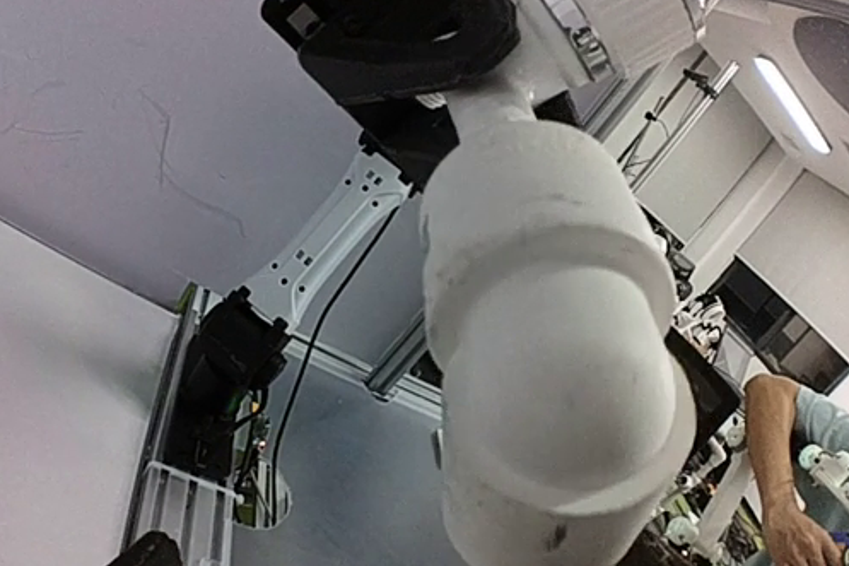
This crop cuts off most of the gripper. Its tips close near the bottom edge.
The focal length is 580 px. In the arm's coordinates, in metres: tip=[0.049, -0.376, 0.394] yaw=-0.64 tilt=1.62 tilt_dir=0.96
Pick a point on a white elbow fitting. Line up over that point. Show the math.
White elbow fitting: at (547, 277)
Spot straight below the gripper: (407, 563)
Offset right in the image ≈ -0.019 m, ignoring height (the point only appears right of the landing spot because of the viewpoint)
Offset up in the image ≈ -0.004 m
Image right, in the arm's axes = (cos(yaw), sin(yaw)) = (cos(-0.64), sin(-0.64)) = (0.802, -0.597)
Image up, in the arm's axes = (-sin(yaw), cos(yaw)) = (0.597, 0.802)
Move = offset right · image right + offset up · image up = -0.019 · (0.802, -0.597) + (-0.004) · (0.597, 0.802) = (-0.018, 0.008) m
Goal = tip + move = (0.049, -0.376) + (-0.018, 0.008) = (0.031, -0.368) m
Length of the move = √((-0.018)² + 0.008²) = 0.01970 m
Lined up before the move (within 0.02 m)? 0.01970 < 0.02, so yes
